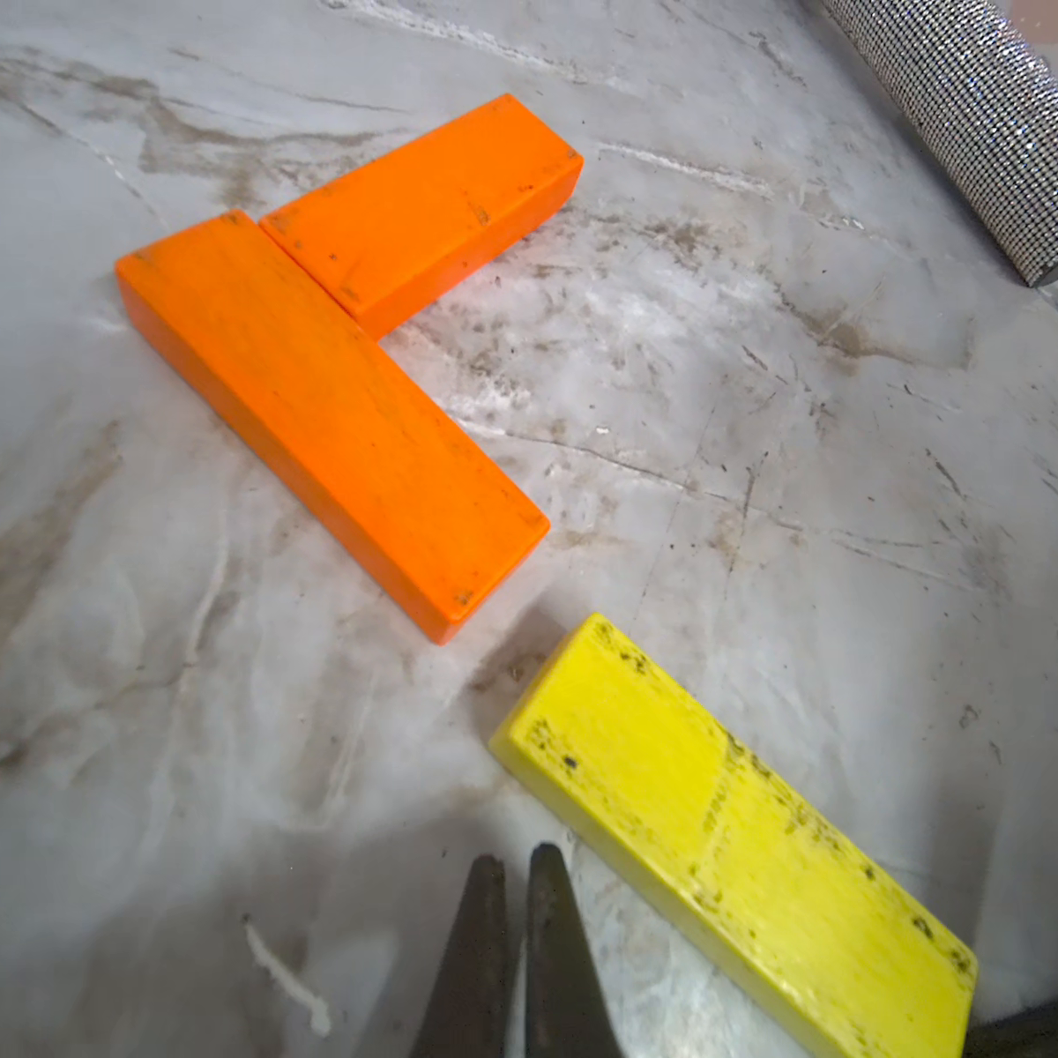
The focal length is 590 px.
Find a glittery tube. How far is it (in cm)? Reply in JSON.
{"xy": [1054, 192], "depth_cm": 22.3}
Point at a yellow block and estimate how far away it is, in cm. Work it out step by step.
Pixel: (607, 740)
Edge pixels: (683, 933), (804, 800)
Span in pixels = √((804 - 683)² + (933 - 800)²) = 180 px
Actual span ≈ 3.1 cm
Distance from the camera = focal length × actual span / span in pixels = 590 × 3.1 / 180 = 10.2 cm
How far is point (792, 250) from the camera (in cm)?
20.2
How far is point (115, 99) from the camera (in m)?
0.14
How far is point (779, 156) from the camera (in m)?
0.23
